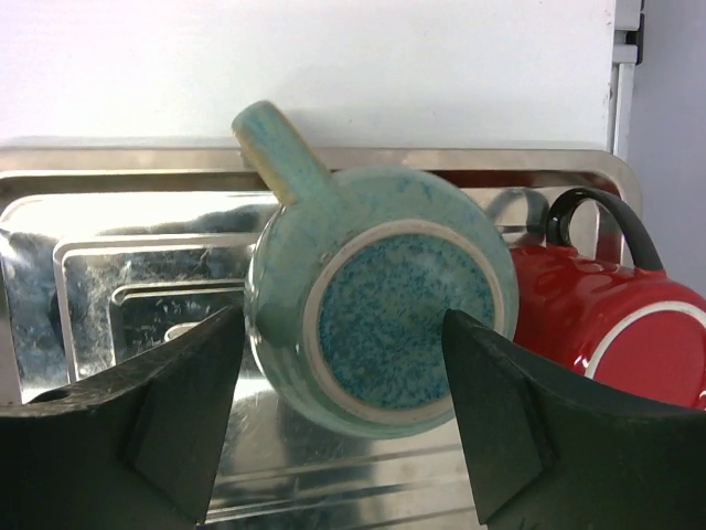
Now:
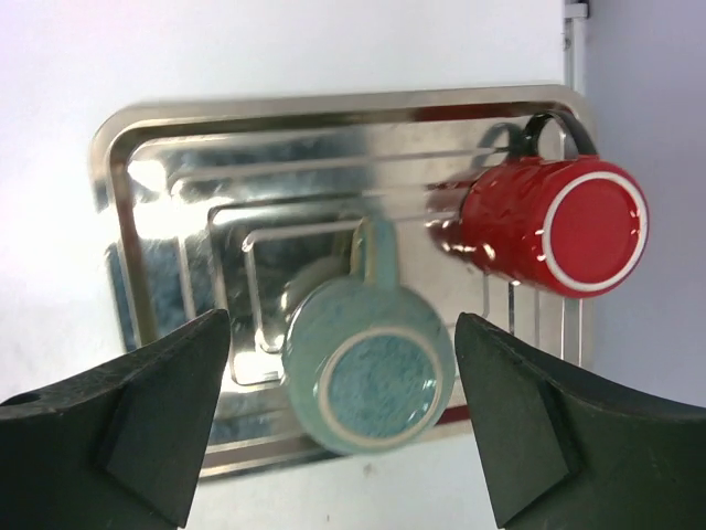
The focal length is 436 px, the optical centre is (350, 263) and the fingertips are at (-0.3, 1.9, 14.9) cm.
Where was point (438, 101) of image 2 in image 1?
[439, 163]
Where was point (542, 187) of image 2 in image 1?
[583, 304]
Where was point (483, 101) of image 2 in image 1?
[500, 166]
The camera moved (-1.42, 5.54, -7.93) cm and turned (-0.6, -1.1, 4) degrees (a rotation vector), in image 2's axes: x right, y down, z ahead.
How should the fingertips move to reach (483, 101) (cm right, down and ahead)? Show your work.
In image 1: (500, 166)
Lens distortion: small
With the camera's turn undone = (500, 166) rotated by (0.6, 1.1, -4) degrees = (502, 150)
Shift in y = 150 − 101 = 49 px
Pixels from centre = 150 − 263 = -113 px
Depth = (focal length × move down − pixels from centre × move ahead) / shift = (436 × 5.54 − (-113) × (-7.93)) / 49 = (2415.44 − 896.09) / 49 = 1519.35 / 49 = 31.0 cm
Right of the camera = (x − centre x) × depth / focal length = (483 − 350) × 31.0 / 436 = 9.5 cm
Down from the camera = (y − centre y) × depth / focal length = (101 − 263) × 31.0 / 436 = -11.5 cm
Offset = (right, down, depth) − fingertips = (9.5, -11.5, 31.0) − (-0.3, 1.9, 14.9) = (9.8, -13.4, 16.1) cm
Between the fingers? no
